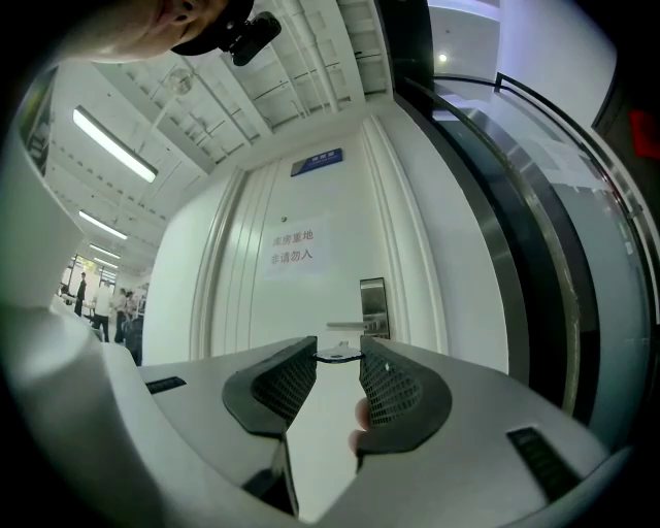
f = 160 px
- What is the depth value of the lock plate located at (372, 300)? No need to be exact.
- 0.42 m.
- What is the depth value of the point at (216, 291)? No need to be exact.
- 0.66 m.
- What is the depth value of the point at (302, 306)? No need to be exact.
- 0.49 m.
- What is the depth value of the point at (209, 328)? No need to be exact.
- 0.59 m.
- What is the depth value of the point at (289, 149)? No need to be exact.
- 0.84 m.
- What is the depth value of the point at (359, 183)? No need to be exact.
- 0.60 m.
